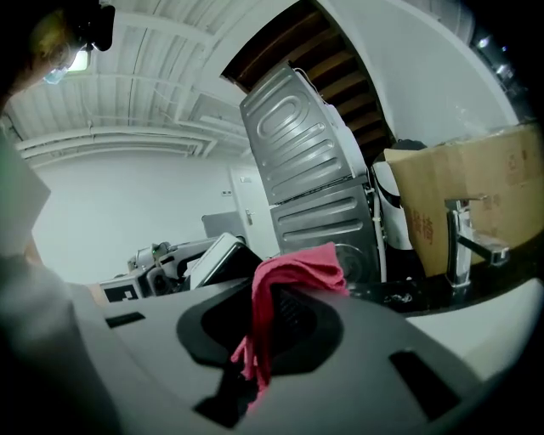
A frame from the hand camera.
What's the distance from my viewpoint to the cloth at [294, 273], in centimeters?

Depth: 9.5 cm.

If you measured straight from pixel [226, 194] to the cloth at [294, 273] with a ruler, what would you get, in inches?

I'd say 91.6 in.

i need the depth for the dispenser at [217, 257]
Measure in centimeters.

11.3 cm from the camera.

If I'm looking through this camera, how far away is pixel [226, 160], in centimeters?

It's roughly 242.2 cm from the lens.

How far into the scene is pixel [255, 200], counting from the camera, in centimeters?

Depth: 267.7 cm.

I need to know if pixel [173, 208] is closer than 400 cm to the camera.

yes

